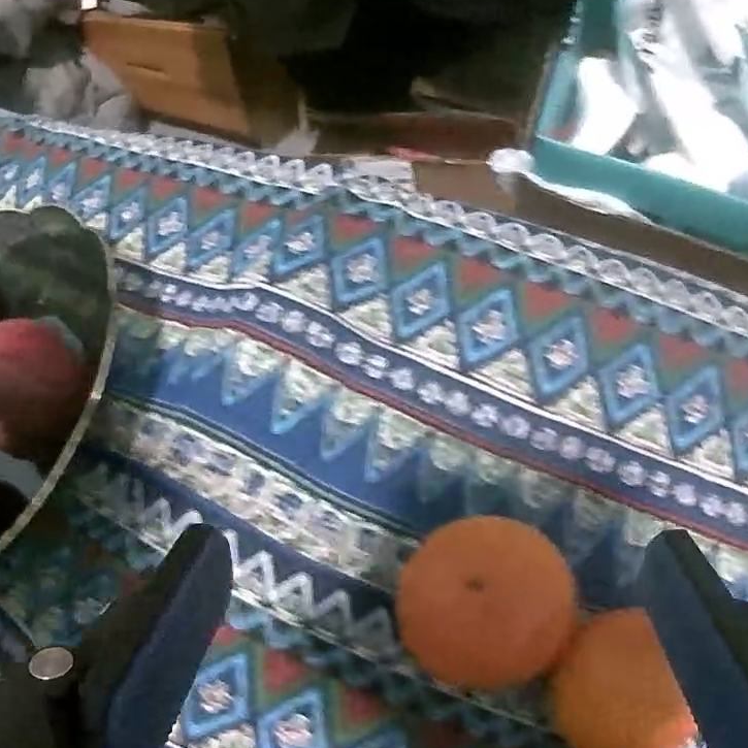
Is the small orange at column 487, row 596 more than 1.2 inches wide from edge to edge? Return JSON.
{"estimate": true}
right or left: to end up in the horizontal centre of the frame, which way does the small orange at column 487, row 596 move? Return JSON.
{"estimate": "left"}
